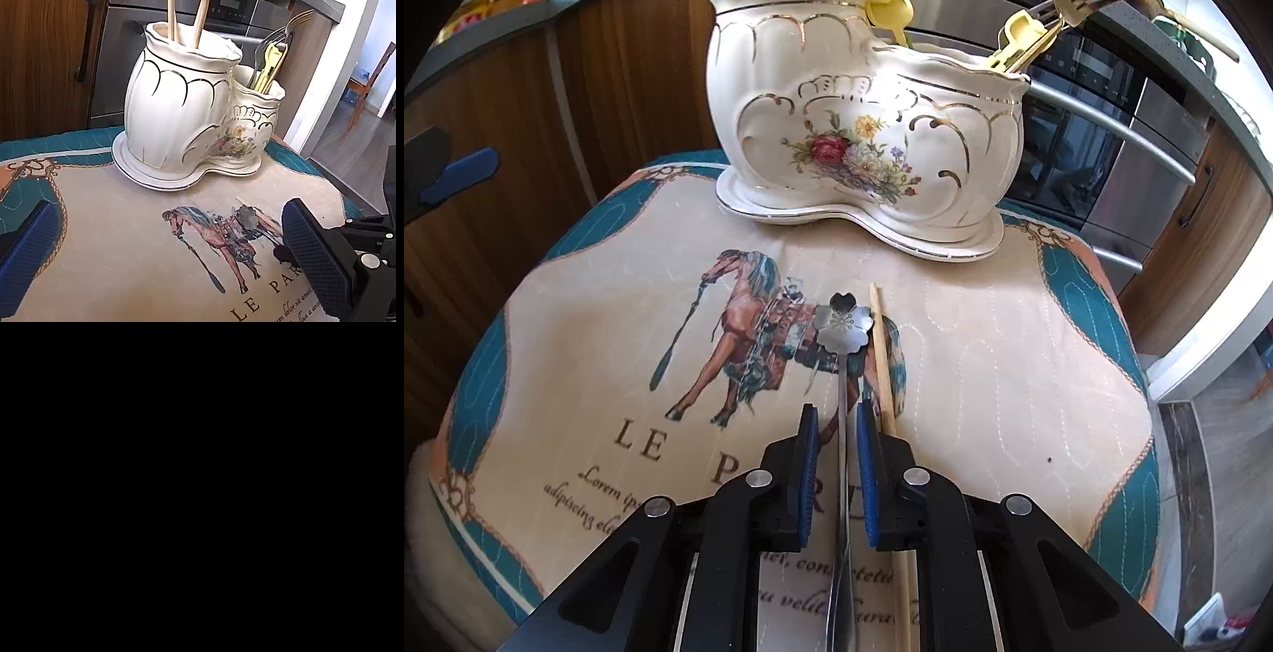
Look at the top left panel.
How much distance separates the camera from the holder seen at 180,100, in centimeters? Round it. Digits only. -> 21
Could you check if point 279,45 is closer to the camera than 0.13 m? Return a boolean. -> False
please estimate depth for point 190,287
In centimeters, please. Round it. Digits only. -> 21
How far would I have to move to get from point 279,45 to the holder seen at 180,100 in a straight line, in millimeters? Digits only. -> 176
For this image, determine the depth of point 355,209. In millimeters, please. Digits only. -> 364
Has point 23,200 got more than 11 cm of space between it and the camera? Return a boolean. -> True
